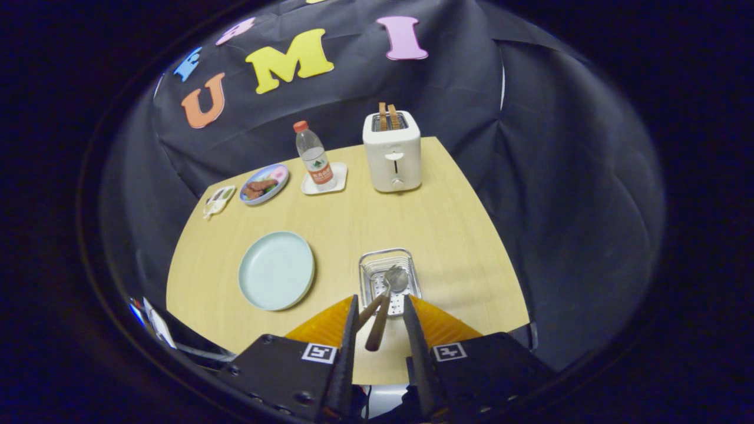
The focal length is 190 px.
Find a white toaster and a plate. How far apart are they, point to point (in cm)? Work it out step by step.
White toaster: at (393, 146), depth ≈ 35.6 cm
Plate: at (275, 270), depth ≈ 35.9 cm
Offset across the image ≈ 39.5 cm
Depth offset = 35.9 − 35.6 = 0.3 cm
Total distance = √(offset across the image² + depth offset²) = √(39.5² + 0.3²) = 39.5 cm
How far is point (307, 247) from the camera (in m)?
0.375
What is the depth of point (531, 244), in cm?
63.6
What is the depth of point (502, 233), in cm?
86.6
